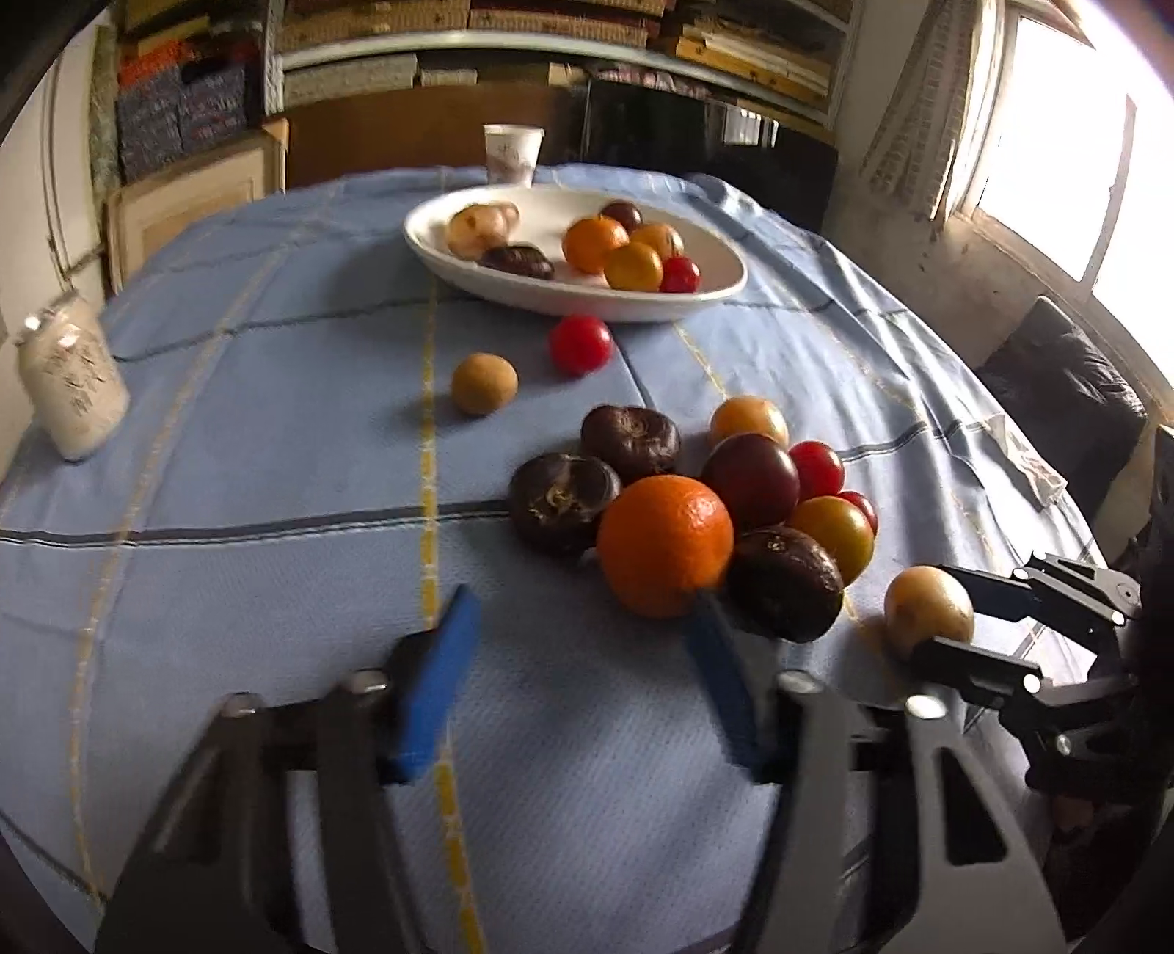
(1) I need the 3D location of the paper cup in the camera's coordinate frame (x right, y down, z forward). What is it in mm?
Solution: (-80, -392, 415)
